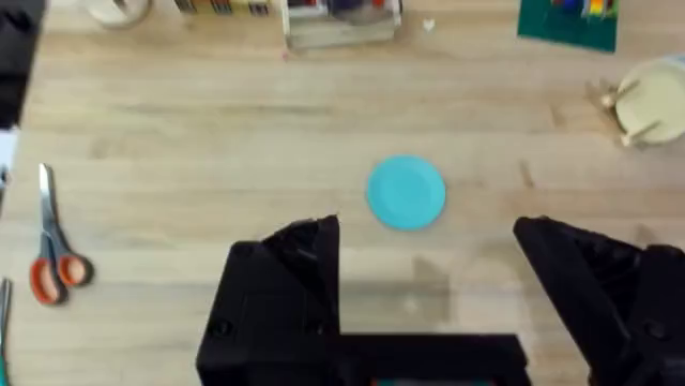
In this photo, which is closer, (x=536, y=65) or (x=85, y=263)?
(x=85, y=263)

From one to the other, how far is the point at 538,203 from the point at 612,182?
0.120 meters

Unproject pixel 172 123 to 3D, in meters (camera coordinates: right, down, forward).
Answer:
(-0.260, -0.114, 0.608)

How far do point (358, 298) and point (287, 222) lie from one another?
0.148 m

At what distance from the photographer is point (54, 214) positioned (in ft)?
1.864

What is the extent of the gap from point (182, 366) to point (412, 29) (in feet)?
2.034

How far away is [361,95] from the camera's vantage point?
2.038 ft

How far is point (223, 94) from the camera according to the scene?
621mm

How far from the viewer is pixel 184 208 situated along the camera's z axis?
1.885 ft

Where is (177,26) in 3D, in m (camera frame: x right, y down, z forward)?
(-0.272, -0.286, 0.654)

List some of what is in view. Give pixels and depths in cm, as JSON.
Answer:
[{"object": "turquoise plate", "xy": [406, 193], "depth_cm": 57.7}]

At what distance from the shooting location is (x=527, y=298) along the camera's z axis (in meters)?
0.544

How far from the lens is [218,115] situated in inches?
24.10

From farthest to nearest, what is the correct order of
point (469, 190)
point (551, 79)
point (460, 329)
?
point (551, 79)
point (469, 190)
point (460, 329)

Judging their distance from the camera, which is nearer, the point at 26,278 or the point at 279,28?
the point at 26,278

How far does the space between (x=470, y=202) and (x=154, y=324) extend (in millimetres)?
480

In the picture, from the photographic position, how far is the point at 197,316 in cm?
53.8

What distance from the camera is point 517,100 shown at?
62.0 centimetres
